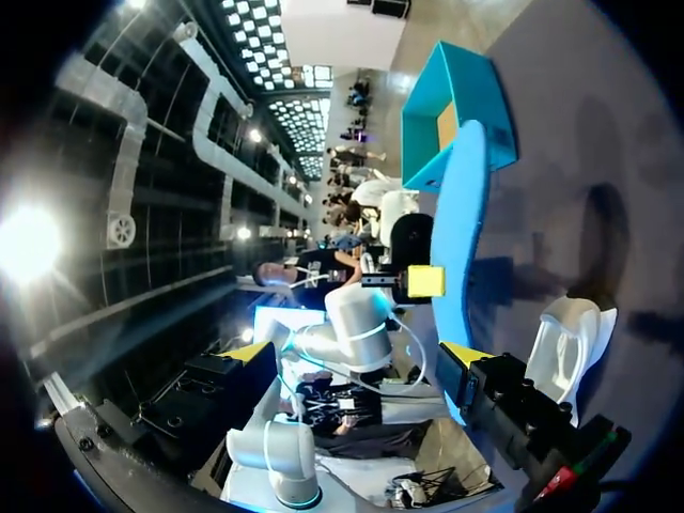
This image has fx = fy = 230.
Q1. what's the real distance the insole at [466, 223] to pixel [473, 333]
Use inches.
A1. About 17.9 inches, straight-line.

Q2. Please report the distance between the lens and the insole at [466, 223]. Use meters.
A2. 0.128 meters from the camera.

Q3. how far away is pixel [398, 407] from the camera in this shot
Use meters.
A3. Its depth is about 1.302 meters.

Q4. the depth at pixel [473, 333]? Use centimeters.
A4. About 47.5 centimeters.

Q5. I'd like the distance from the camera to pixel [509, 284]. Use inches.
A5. 14.5 inches.

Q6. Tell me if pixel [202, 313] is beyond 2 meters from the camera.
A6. Yes

